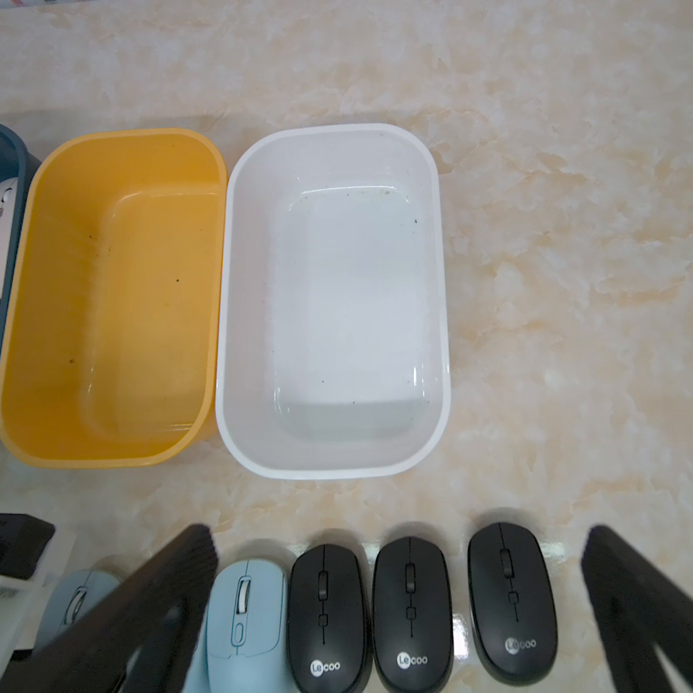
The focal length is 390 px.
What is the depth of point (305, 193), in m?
0.360
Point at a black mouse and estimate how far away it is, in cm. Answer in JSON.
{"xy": [328, 643], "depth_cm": 26.9}
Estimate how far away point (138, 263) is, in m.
0.361
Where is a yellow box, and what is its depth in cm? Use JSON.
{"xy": [105, 386], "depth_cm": 34.1}
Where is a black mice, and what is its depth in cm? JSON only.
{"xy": [509, 578], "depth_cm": 27.4}
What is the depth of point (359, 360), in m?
0.333
